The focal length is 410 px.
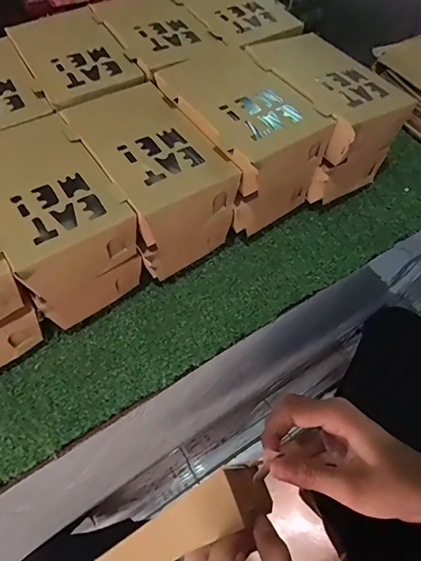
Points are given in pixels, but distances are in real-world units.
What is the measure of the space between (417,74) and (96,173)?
399mm

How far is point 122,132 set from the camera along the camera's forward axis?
338mm

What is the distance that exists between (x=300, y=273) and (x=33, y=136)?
265mm

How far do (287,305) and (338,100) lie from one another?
0.185 meters

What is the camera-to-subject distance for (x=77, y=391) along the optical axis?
335 mm

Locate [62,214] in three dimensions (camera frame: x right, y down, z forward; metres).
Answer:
(-0.107, -0.048, 0.292)

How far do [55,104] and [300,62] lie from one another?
229mm

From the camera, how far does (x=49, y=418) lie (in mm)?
325

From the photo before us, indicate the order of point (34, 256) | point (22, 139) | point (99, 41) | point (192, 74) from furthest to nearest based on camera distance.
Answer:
point (99, 41) > point (192, 74) > point (22, 139) > point (34, 256)

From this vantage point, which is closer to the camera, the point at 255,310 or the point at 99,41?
the point at 255,310

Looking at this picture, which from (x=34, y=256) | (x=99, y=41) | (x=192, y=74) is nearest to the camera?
(x=34, y=256)

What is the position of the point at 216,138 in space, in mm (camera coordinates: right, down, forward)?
(5, -117, 333)

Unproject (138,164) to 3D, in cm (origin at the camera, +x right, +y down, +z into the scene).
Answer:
(-5.7, -9.1, 31.8)

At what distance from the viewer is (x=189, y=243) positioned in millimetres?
355

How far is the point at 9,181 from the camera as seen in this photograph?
0.307m

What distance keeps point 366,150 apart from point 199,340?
0.764ft

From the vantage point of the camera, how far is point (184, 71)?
0.375 m

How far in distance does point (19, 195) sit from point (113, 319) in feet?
0.433

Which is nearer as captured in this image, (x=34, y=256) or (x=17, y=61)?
(x=34, y=256)

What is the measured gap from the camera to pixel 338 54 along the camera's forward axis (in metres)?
0.403

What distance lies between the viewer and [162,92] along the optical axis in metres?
0.362

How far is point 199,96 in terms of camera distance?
35.2cm
